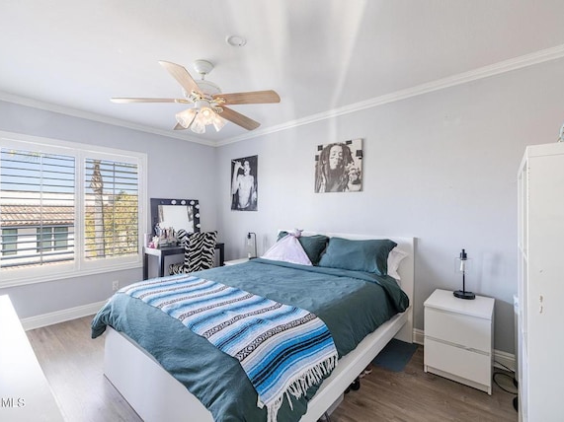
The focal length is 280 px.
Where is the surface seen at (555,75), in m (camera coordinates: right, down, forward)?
(2.08, -1.04, 2.24)

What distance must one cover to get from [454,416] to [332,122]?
294 cm

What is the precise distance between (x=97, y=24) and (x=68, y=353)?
8.95ft

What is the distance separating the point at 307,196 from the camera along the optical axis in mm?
3734

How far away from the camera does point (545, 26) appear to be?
1926mm

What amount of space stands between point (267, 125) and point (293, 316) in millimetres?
2987

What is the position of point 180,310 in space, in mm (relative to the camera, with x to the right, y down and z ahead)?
(-625, 607, 1701)

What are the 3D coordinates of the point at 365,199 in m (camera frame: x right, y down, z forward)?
(0.94, -0.13, 3.23)

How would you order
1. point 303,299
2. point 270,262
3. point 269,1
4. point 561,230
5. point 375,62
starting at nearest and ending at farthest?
point 561,230 < point 269,1 < point 303,299 < point 375,62 < point 270,262

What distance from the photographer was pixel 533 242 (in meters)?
1.23

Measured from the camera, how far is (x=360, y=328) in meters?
1.95

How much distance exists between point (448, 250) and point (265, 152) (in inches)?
105

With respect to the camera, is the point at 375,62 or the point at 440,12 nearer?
the point at 440,12

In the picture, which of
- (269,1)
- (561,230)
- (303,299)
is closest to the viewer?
(561,230)

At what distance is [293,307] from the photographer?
1.80 meters

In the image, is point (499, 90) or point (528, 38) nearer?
point (528, 38)

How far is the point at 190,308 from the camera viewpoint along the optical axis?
173cm

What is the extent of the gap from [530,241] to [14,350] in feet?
6.77

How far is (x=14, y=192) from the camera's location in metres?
2.88

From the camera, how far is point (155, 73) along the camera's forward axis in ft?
8.06

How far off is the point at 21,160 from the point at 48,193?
425 millimetres

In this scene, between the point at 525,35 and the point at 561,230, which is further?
the point at 525,35

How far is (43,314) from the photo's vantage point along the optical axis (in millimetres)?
3085
